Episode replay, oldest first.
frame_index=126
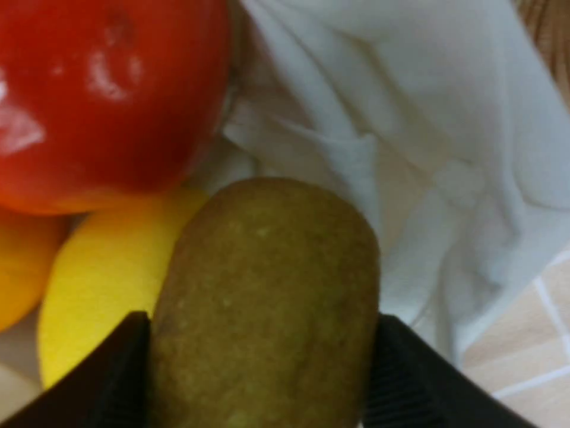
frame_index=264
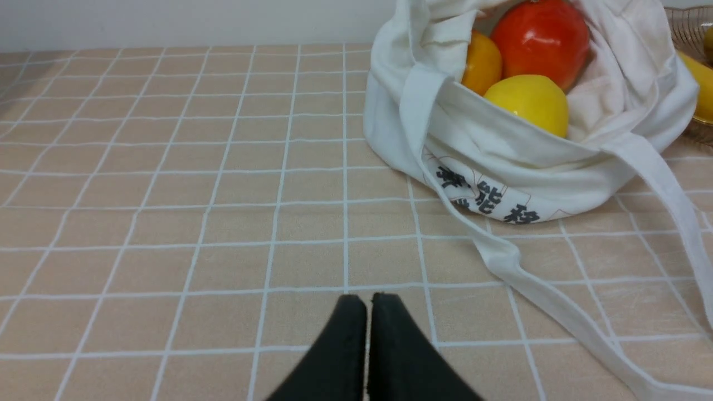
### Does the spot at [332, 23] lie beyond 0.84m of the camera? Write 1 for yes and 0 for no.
0

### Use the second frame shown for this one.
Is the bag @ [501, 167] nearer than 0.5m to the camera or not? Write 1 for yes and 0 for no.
1

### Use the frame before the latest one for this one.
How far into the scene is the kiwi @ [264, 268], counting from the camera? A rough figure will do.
0.10m.

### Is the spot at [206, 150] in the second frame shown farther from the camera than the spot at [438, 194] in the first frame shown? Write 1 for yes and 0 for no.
1

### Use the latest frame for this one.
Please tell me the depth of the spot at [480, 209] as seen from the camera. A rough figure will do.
0.34m.

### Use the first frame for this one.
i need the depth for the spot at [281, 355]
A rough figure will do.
0.09m.

